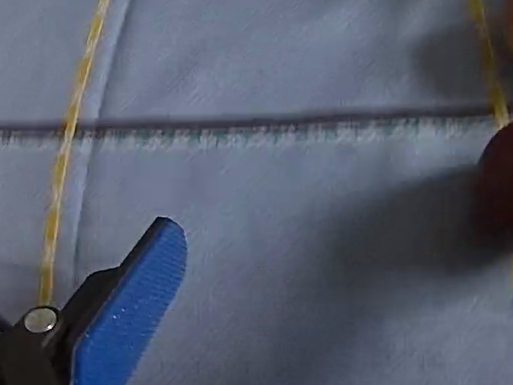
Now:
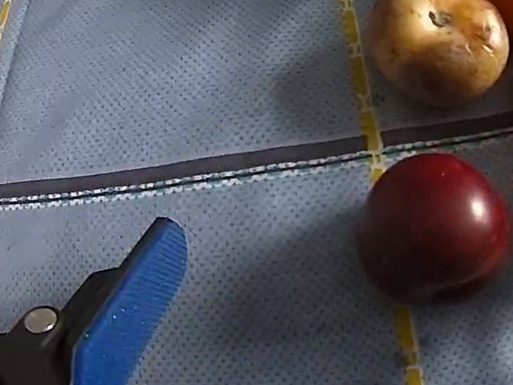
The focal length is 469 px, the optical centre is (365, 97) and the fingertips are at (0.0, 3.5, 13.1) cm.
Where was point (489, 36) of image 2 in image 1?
out of view
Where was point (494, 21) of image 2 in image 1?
out of view
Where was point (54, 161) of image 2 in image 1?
[180, 102]
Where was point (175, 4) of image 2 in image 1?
out of view
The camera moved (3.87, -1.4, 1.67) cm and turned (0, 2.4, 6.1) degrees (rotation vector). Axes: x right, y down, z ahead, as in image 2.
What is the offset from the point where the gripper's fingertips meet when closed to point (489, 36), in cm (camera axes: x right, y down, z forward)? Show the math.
Match in image 1: out of view, so can't triangulate
Estimated depth ≈ 13.6 cm
Right of the camera = (x - centre x) × depth / focal length = (489 - 365) × 13.6 / 469 = 3.6 cm
Down from the camera = (y - centre y) × depth / focal length = (36 - 97) × 13.6 / 469 = -1.8 cm
Offset = (right, down, depth) - fingertips = (3.6, -1.8, 13.6) - (0.0, 3.5, 13.1) = (3.6, -5.3, 0.5) cm
Would the fingertips close on that exact spot? no
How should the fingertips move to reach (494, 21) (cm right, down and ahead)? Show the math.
Match in image 1: out of view, so can't triangulate
Estimated depth ≈ 13.8 cm
Right of the camera = (x - centre x) × depth / focal length = (494 - 365) × 13.8 / 469 = 3.8 cm
Down from the camera = (y - centre y) × depth / focal length = (21 - 97) × 13.8 / 469 = -2.2 cm
Offset = (right, down, depth) - fingertips = (3.8, -2.2, 13.8) - (0.0, 3.5, 13.1) = (3.8, -5.7, 0.7) cm
Would the fingertips close on that exact spot? no
